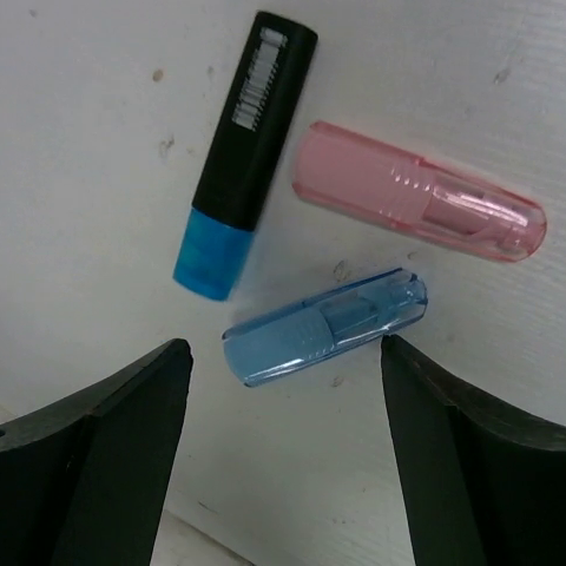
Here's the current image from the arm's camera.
**Which side edge of the image is the blue cap at (214, 248) not nearer to than the bright pink cap at (359, 176), right or left?**
right

**Pushing the bright pink cap at (359, 176) over toward the blue cap at (214, 248): right or left, camera view?**
left

